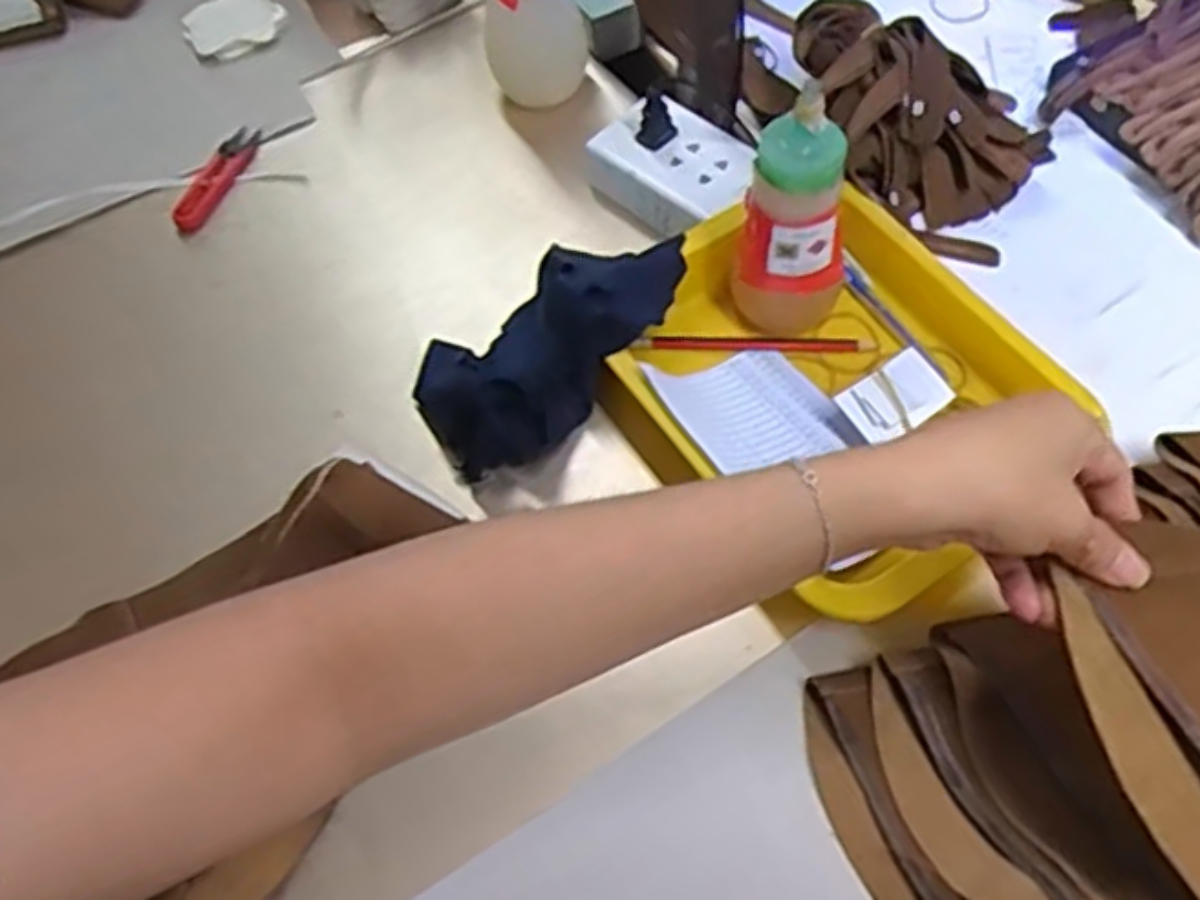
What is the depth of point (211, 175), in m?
0.705
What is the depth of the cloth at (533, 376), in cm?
59.3
